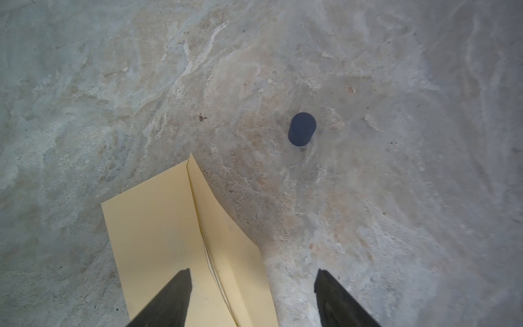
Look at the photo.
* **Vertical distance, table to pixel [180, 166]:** 0 inches
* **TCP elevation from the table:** 4 inches
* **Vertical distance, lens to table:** 8 inches
